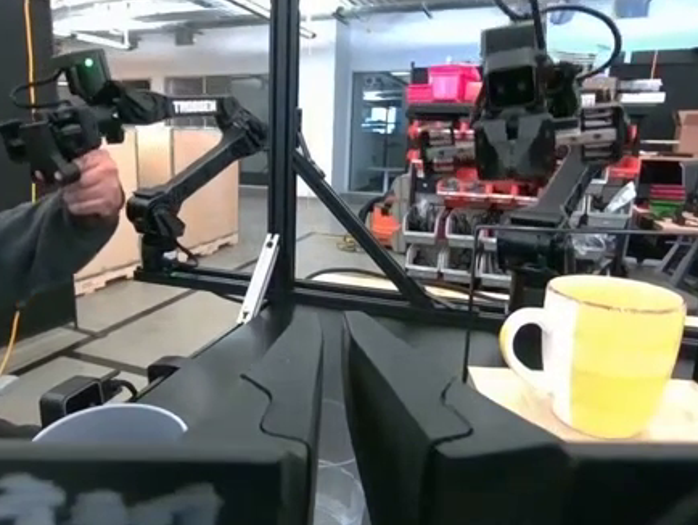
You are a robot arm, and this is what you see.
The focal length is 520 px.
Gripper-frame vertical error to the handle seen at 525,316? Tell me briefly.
You'd move 0.134 metres down.
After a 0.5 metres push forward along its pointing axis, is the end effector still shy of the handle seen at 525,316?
No.
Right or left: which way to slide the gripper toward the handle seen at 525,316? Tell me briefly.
right
